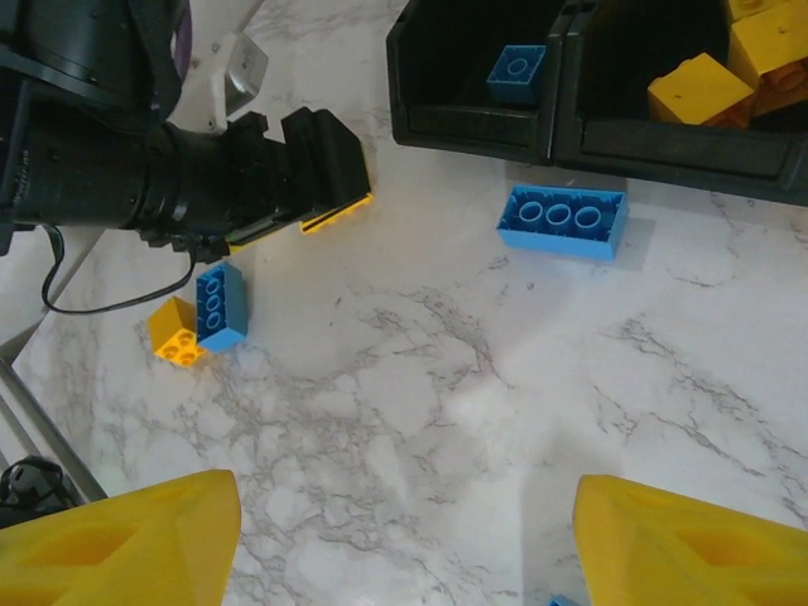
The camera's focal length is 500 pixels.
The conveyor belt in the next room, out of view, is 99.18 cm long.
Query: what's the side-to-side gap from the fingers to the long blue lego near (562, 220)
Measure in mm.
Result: right 87
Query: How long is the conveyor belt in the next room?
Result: The conveyor belt in the next room is 99.18 cm long.
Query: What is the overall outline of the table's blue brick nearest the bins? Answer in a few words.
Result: A long rectangle
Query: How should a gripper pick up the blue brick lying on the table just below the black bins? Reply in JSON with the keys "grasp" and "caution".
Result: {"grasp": "Close the fingers across its two long sides, near the middle", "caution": "Avoid bumping the bins close beside it"}
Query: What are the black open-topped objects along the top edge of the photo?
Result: They are black plastic bins holding toy bricks.
